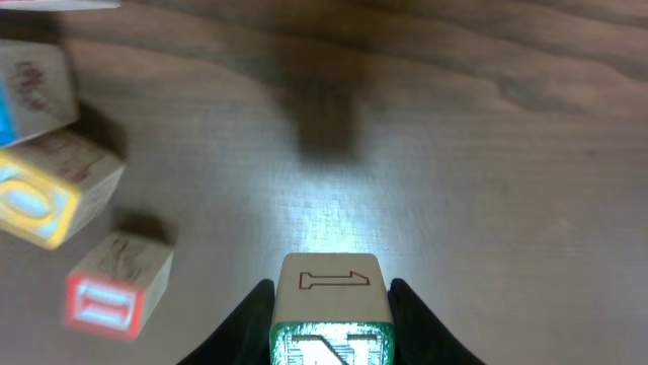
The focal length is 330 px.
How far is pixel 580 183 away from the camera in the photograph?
147mm

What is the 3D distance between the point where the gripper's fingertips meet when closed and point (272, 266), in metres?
0.076

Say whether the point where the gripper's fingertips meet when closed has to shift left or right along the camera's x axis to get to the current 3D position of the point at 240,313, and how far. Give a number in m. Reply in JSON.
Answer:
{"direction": "left", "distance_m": 0.019}

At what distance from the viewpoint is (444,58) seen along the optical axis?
124 mm

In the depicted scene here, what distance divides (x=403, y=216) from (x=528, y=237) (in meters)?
0.064

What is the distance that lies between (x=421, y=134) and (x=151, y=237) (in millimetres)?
135

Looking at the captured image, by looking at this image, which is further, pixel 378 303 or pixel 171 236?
pixel 171 236

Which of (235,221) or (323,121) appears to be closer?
(323,121)

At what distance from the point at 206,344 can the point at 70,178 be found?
0.094 m

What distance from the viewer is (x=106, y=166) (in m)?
0.133

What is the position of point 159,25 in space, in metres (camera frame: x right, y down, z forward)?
(-0.061, -0.057, 0.119)

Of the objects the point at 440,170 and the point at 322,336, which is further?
the point at 440,170

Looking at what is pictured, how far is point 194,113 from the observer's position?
13.3 centimetres

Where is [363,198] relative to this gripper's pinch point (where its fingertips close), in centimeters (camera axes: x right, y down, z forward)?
(1.8, -2.7, 5.5)

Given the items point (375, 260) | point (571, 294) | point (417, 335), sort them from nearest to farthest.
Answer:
point (417, 335) → point (375, 260) → point (571, 294)

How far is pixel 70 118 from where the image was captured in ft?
0.423

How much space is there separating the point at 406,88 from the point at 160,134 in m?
0.102

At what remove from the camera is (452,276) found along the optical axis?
0.558ft

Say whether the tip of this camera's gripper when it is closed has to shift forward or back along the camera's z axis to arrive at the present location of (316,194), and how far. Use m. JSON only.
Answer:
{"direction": "forward", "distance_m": 0.054}

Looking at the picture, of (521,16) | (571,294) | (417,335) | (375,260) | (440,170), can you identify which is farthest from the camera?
(571,294)

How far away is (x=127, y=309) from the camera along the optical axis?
5.44 inches

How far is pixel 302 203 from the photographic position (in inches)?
5.95

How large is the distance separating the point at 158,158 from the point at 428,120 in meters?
0.116

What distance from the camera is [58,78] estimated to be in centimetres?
12.1

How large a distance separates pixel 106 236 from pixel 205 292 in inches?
2.16

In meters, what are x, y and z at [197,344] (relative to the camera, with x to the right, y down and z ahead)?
(-0.075, 0.094, 0.192)

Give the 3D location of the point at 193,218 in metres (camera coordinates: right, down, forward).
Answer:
(-0.062, 0.017, 0.154)
